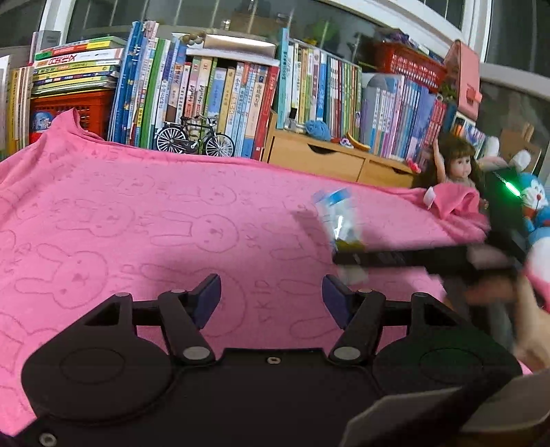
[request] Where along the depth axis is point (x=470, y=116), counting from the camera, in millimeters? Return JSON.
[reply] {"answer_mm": 576}
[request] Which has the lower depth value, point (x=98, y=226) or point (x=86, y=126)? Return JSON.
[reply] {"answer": "point (x=98, y=226)"}
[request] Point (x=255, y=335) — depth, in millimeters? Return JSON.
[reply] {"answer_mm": 199}
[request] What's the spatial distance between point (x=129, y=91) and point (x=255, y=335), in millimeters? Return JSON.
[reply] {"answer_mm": 519}
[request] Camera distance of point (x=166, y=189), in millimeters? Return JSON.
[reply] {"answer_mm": 376}
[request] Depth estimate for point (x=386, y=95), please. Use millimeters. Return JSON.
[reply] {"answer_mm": 544}
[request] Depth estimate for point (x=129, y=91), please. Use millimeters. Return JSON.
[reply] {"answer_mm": 434}
